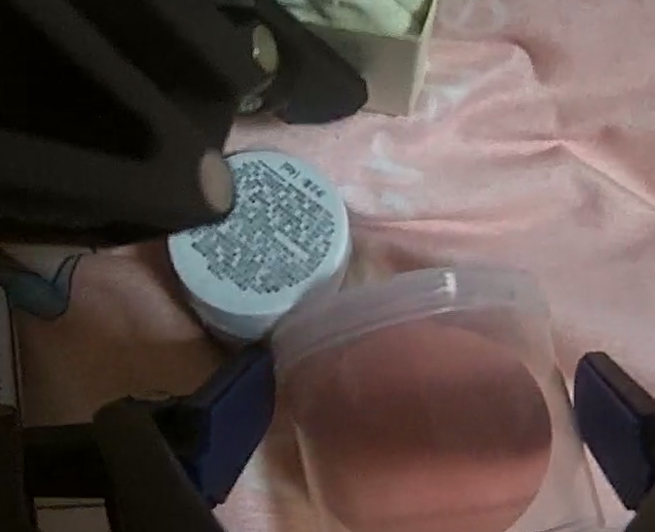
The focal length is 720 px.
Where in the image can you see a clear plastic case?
(420, 405)

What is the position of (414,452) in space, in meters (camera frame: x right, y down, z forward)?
(0.014, 0.032, 0.120)

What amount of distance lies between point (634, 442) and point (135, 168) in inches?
3.09

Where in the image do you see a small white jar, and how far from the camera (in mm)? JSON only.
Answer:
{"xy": [265, 239], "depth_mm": 155}

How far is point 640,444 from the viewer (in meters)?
0.097

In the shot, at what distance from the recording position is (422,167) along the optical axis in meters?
0.178

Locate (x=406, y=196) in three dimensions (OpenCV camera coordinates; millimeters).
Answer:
(19, -17, 179)

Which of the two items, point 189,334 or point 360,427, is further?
point 189,334

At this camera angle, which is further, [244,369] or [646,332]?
[646,332]

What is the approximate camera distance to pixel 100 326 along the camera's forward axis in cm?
17.7

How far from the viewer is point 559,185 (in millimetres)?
187

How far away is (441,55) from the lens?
0.562 ft

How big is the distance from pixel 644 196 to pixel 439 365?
4.20 inches

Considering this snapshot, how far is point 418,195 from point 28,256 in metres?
0.101

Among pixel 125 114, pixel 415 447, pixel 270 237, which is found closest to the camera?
pixel 125 114

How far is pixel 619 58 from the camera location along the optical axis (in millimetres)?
173

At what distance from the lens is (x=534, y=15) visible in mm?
168

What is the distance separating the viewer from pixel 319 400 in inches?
5.01

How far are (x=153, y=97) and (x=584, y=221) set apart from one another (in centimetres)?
14.5
